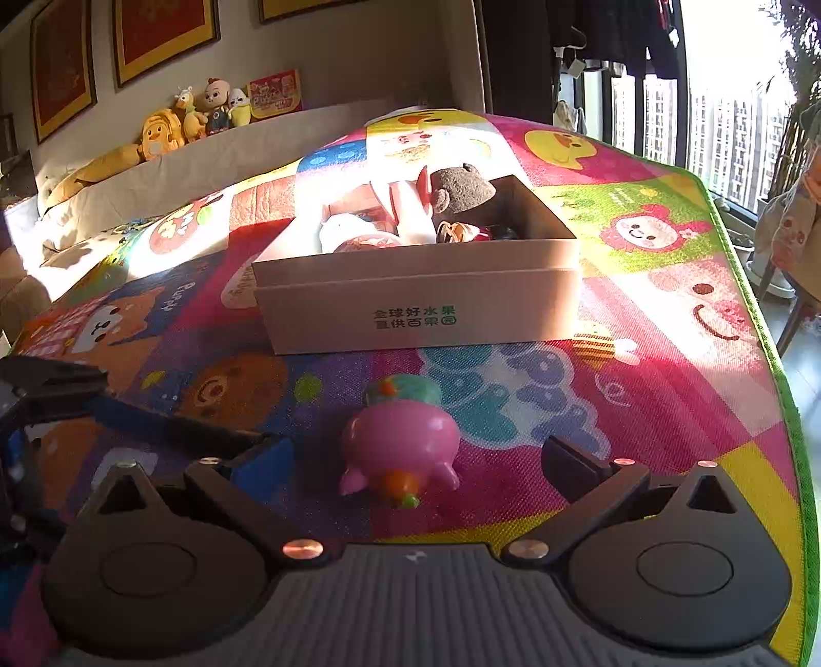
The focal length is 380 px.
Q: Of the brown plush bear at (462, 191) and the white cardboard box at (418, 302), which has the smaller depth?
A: the white cardboard box
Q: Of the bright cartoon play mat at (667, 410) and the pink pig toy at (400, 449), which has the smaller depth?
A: the pink pig toy
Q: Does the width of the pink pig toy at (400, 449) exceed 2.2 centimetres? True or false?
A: true
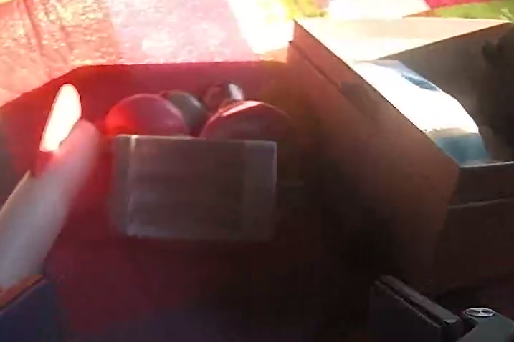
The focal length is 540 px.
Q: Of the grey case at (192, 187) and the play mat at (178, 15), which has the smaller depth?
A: the grey case
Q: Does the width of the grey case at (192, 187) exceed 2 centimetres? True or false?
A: true
